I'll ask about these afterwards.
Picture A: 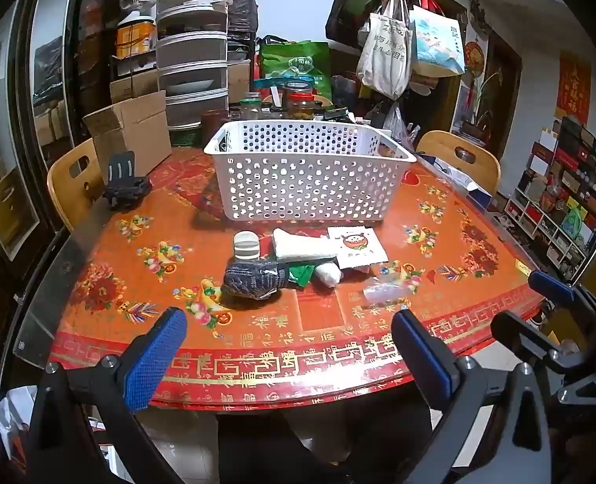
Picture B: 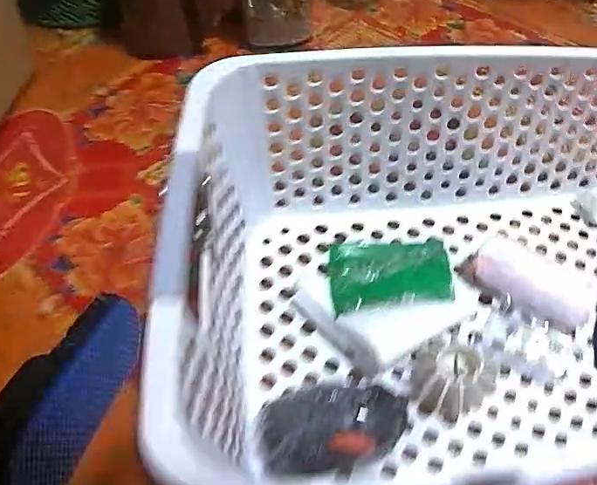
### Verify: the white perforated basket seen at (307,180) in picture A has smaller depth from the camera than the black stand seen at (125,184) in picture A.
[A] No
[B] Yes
[B] Yes

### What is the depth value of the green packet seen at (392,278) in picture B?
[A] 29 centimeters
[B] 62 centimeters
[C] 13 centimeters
[A] 29 centimeters

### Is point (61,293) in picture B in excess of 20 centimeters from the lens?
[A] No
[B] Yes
[B] Yes

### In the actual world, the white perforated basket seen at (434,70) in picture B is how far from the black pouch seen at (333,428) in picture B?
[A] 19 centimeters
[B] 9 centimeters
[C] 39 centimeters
[A] 19 centimeters

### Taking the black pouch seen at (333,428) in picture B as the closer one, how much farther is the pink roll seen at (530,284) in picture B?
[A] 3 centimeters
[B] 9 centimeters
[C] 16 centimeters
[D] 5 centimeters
[D] 5 centimeters

